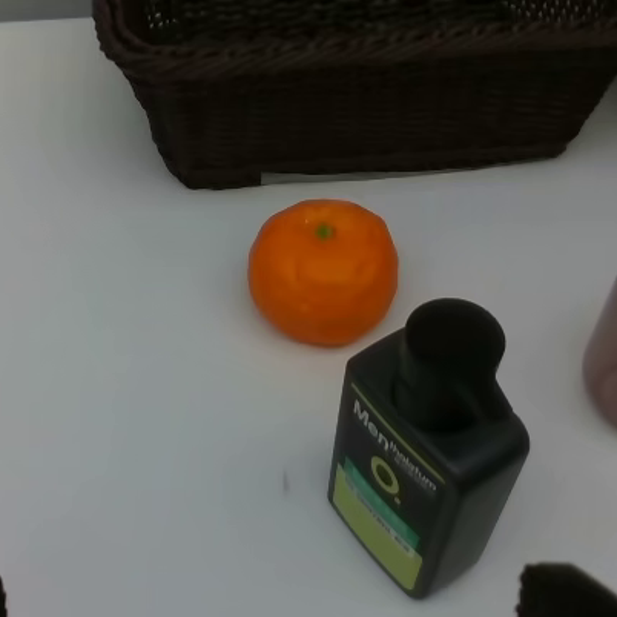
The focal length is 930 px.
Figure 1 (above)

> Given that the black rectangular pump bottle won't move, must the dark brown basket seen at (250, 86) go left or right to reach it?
right
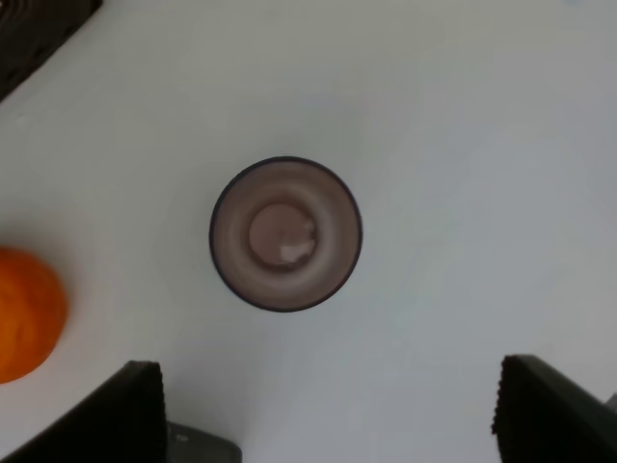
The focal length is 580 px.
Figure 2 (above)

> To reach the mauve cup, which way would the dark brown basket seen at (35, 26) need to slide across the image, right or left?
right
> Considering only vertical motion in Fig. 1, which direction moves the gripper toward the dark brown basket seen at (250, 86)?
up
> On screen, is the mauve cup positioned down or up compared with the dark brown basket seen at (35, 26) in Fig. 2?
down
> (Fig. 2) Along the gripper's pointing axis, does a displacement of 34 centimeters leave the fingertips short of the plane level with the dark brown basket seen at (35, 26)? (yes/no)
no
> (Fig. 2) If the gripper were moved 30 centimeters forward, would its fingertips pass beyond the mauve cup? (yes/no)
yes
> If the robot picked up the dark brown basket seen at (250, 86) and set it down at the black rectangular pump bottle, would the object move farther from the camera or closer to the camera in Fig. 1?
closer
